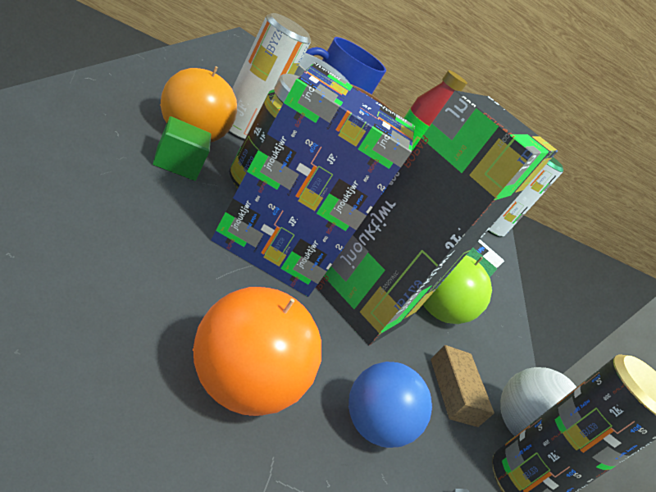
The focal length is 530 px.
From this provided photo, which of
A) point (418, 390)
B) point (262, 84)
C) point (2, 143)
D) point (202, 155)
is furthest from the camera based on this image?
point (262, 84)

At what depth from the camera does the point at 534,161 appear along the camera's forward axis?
0.366 metres

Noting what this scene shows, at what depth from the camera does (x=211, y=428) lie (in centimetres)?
31.5

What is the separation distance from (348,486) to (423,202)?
20.3 centimetres

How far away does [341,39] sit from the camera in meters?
0.733

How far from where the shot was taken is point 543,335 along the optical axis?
2.571 m

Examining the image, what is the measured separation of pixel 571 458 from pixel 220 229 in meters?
0.309

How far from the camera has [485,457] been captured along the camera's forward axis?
420mm

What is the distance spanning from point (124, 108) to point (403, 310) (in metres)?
0.340

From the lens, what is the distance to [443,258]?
39.6 cm

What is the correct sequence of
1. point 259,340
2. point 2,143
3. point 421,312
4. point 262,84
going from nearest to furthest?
point 259,340 < point 2,143 < point 421,312 < point 262,84

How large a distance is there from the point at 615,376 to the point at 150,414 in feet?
0.955

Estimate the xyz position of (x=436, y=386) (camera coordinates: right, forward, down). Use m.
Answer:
(0.093, 0.456, 0.121)

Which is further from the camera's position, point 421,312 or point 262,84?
point 262,84

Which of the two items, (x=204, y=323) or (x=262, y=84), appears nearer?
(x=204, y=323)

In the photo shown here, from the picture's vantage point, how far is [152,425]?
298mm

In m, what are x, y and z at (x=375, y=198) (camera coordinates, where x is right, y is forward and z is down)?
(0.036, 0.401, -0.036)

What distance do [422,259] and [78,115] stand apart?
335mm

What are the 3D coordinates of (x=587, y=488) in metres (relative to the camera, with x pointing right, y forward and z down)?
(0.424, 0.870, 0.396)

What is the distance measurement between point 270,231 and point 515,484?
0.265 metres

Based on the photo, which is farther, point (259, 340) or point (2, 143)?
point (2, 143)

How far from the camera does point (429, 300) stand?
515 mm

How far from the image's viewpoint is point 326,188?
0.404 m
